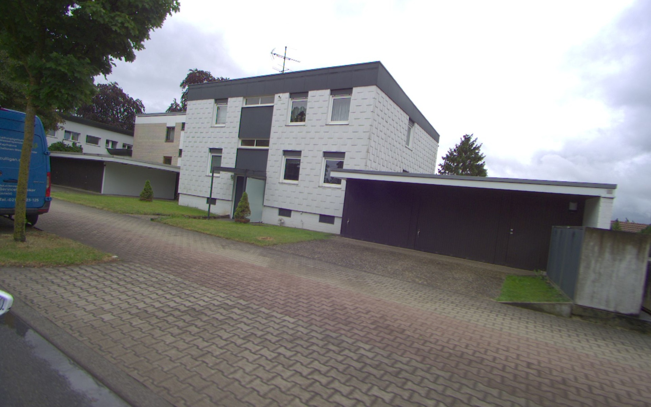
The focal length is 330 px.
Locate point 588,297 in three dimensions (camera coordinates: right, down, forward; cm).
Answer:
(423, 133, 542)

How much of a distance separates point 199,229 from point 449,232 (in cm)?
804

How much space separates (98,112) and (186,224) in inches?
2428

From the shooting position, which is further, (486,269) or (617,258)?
(486,269)

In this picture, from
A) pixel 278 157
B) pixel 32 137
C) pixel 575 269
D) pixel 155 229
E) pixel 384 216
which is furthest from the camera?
pixel 278 157

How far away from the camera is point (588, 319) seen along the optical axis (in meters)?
5.40

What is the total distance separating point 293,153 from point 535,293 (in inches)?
471

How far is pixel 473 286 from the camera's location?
721 centimetres

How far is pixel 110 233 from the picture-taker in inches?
339

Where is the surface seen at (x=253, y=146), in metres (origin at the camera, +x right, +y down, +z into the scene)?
(-4.21, -3.66, 19.18)

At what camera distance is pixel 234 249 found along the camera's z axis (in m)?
8.45

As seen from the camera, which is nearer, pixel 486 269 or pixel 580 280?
pixel 580 280

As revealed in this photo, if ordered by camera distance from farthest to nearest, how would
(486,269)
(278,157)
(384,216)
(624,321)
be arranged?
1. (278,157)
2. (384,216)
3. (486,269)
4. (624,321)

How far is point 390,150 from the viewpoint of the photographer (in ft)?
52.7

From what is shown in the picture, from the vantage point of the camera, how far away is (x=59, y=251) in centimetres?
606

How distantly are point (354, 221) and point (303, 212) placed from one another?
3.82 meters

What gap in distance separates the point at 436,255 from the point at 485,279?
2773 mm

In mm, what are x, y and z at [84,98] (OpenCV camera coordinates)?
(-4756, -2162, 6564)

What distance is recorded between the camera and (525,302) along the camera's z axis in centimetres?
602

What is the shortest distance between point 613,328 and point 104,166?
91.1 feet

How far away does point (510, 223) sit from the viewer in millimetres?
9971

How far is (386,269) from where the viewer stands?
314 inches

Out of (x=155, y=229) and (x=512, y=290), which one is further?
(x=155, y=229)
